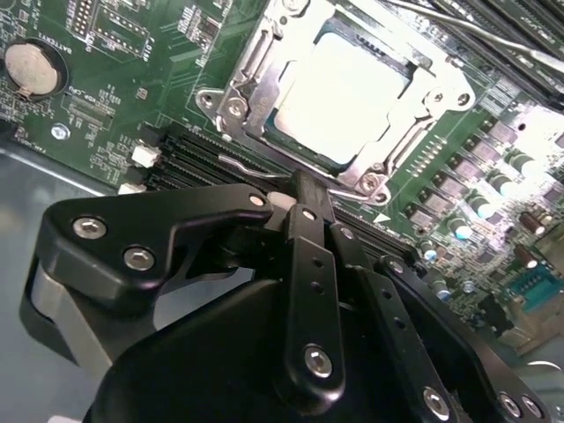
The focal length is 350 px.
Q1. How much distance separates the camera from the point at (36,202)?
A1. 0.17 metres

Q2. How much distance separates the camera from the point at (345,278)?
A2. 0.10 metres

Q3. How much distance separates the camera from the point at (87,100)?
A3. 0.15 metres

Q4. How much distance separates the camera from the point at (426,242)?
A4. 0.19 metres

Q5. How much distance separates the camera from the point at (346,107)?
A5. 0.15 metres

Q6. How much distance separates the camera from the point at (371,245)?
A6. 0.19 metres

